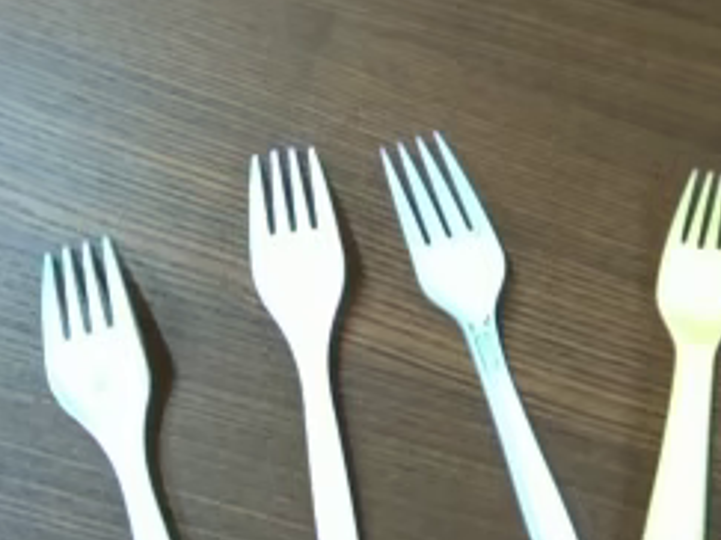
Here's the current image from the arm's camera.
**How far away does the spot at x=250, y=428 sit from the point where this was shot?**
Looks like 29.7 cm.

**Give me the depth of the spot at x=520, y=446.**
Estimated at 29.4 cm.

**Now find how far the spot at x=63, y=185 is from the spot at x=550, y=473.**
It comes to 17.4 cm.

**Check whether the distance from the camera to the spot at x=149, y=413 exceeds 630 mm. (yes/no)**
no

